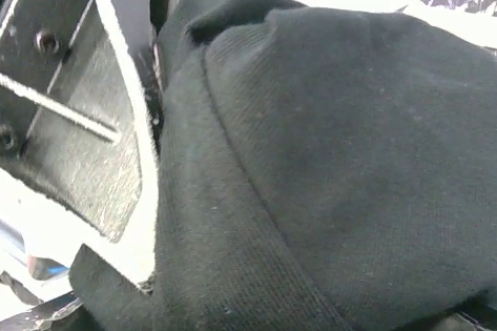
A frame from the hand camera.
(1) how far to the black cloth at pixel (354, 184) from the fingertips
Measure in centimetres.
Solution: 7.0 cm away.
